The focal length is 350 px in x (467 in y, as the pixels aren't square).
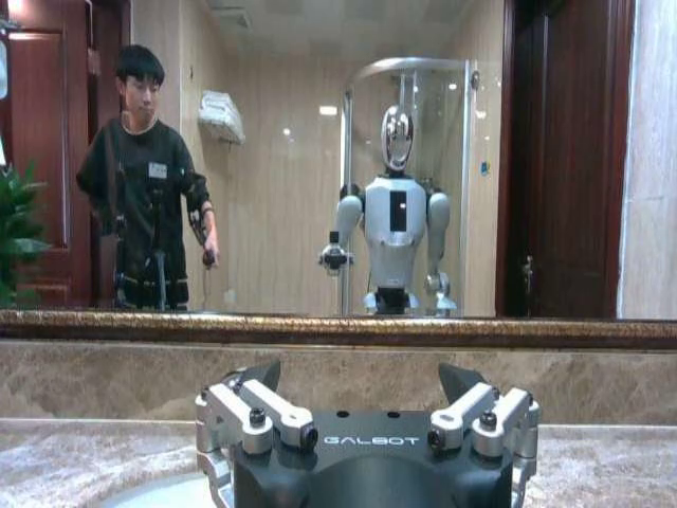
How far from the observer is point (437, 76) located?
242.5cm

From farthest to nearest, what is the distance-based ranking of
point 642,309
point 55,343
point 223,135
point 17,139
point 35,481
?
point 223,135
point 17,139
point 642,309
point 55,343
point 35,481

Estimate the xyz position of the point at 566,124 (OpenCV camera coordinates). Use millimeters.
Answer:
(992, -452, 1531)

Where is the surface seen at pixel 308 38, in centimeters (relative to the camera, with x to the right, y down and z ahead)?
(-29.4, -133.7, 277.1)

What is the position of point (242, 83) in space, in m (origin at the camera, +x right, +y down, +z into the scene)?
(-0.885, -1.147, 2.974)

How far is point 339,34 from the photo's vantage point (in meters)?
2.72

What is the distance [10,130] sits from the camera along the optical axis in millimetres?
1812

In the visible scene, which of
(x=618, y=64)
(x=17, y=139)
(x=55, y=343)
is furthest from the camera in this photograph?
(x=17, y=139)

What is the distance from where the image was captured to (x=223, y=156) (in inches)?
111.72

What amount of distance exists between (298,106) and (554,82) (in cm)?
198.5

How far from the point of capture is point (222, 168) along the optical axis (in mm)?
2821

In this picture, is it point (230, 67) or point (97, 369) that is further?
point (230, 67)

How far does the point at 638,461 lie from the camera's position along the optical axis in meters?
0.74

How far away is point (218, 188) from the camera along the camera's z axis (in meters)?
2.75

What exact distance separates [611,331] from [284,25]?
8.531 ft

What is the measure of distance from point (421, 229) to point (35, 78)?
2.11 m

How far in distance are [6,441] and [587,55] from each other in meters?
2.10

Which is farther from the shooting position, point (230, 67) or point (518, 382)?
point (230, 67)

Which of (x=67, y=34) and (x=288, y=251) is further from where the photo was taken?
(x=288, y=251)

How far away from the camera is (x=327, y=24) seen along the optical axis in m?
2.64

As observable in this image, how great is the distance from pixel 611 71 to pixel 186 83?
216.3 centimetres

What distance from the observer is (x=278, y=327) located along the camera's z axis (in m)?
0.84

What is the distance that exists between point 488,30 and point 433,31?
2.073ft
